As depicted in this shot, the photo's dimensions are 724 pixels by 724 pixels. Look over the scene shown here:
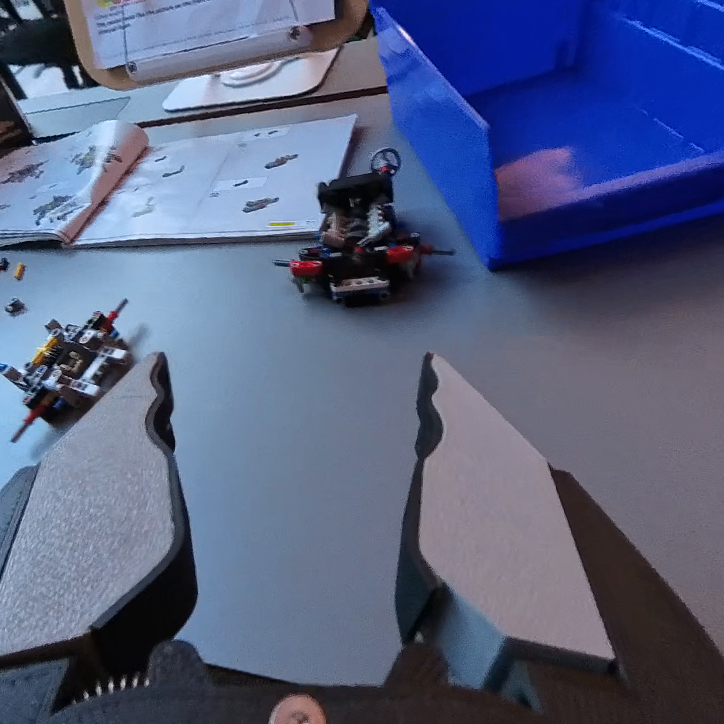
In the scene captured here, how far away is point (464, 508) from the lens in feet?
0.271

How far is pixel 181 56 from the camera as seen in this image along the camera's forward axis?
52.4cm

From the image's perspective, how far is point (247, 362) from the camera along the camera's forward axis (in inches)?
12.72

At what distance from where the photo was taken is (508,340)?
31.1 cm

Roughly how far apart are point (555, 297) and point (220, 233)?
278 millimetres

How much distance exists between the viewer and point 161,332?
0.353m

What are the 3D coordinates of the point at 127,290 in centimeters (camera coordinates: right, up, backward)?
(-20.6, 6.1, -39.2)

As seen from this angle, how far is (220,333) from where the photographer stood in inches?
13.56

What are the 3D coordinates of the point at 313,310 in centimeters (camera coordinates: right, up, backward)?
(-3.9, 3.7, -35.0)

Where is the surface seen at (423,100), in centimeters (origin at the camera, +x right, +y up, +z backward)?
(4.0, 19.4, -38.1)

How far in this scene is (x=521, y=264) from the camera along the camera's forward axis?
1.162 feet

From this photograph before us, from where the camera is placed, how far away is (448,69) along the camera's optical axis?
51.1 centimetres

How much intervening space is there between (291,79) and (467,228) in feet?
1.320

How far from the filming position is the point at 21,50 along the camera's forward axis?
2057 millimetres
